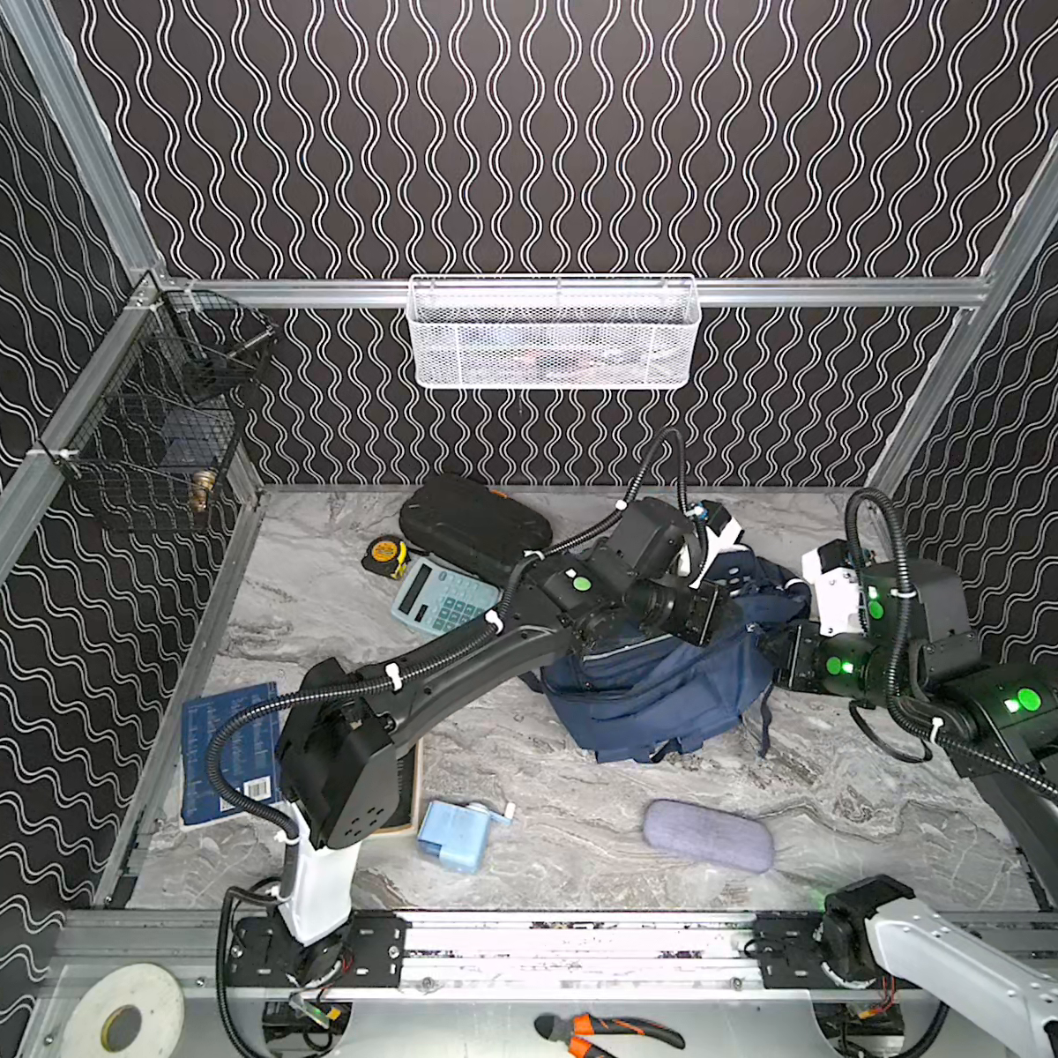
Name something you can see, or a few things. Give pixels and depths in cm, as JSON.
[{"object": "purple glasses case", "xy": [731, 839], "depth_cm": 81.0}, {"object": "yellow black tape measure", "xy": [389, 555], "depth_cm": 109.0}]
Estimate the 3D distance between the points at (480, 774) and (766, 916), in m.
0.392
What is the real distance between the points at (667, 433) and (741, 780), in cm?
52.5
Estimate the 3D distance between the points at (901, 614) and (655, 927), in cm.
51.2
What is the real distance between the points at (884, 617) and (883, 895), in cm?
34.6
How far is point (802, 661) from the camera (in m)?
0.607
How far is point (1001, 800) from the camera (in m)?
0.449
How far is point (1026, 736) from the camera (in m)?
0.439
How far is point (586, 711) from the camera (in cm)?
75.8
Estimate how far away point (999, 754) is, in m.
0.438
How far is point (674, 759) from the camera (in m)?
0.908
